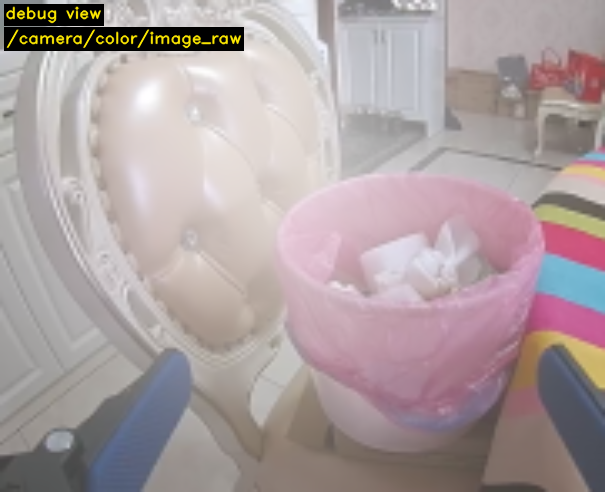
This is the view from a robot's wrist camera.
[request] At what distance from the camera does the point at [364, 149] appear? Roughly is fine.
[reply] Roughly 2969 millimeters from the viewpoint.
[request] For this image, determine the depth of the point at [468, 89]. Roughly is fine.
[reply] Roughly 3720 millimeters from the viewpoint.
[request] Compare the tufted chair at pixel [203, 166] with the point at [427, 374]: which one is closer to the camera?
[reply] I'd say the point at [427, 374].
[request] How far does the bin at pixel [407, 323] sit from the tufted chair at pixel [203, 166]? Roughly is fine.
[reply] 270 millimeters
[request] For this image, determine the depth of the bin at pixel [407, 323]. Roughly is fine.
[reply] About 267 millimeters from the camera.
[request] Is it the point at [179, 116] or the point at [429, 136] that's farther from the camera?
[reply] Probably the point at [429, 136].
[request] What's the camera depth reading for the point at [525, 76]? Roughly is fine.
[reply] It's about 3367 millimeters away.
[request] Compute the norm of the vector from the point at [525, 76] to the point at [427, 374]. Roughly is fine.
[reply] My estimate is 4066 millimeters.
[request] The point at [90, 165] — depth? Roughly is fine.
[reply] Estimated at 333 millimeters.
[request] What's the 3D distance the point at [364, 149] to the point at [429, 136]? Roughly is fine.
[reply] About 618 millimeters apart.
